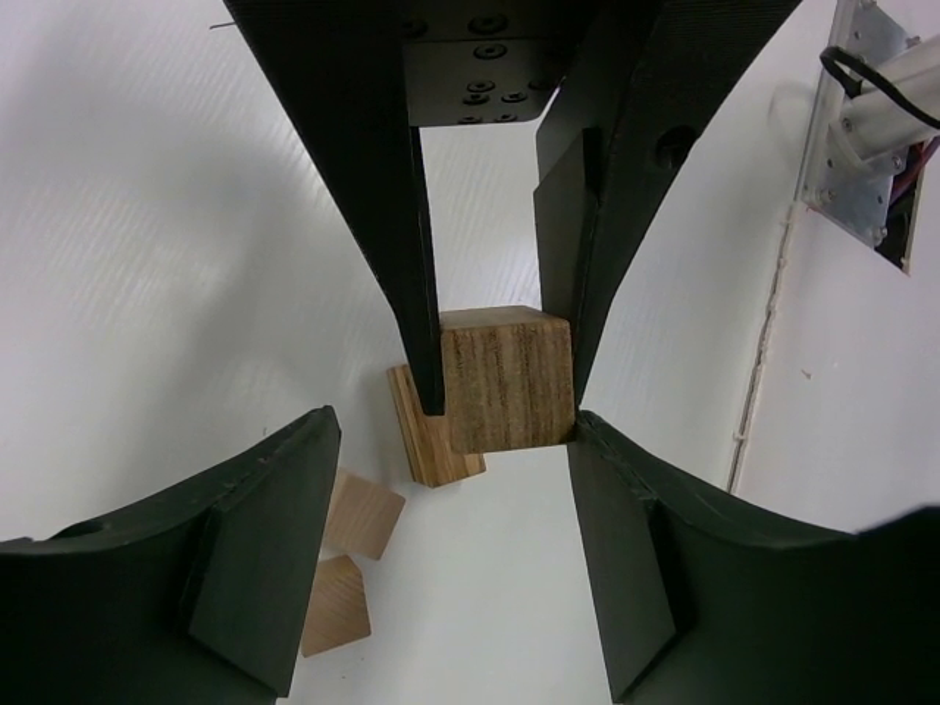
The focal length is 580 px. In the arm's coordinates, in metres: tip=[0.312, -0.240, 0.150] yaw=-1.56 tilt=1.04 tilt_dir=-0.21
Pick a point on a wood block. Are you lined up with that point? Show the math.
Wood block: pixel (507, 356)
Going straight down, the gripper lands at: (449, 424)
Error right in the image ≈ 0.007 m
Error up in the image ≈ 0.016 m
Image right, in the arm's axes = (cos(yaw), sin(yaw)) = (cos(-1.56), sin(-1.56)) = (0.011, -1.000)
Image up, in the arm's axes = (-sin(yaw), cos(yaw)) = (1.000, 0.011)
Move = error right · image right + error up · image up = 0.007 · (0.011, -1.000) + 0.016 · (1.000, 0.011) = (0.016, -0.007) m
Goal = tip + move = (0.312, -0.240) + (0.016, -0.007) = (0.328, -0.247) m
Length of the move = √(0.016² + (-0.007)²) = 0.017 m
Lined up (within 0.02 m)? 0.017 < 0.02, so yes
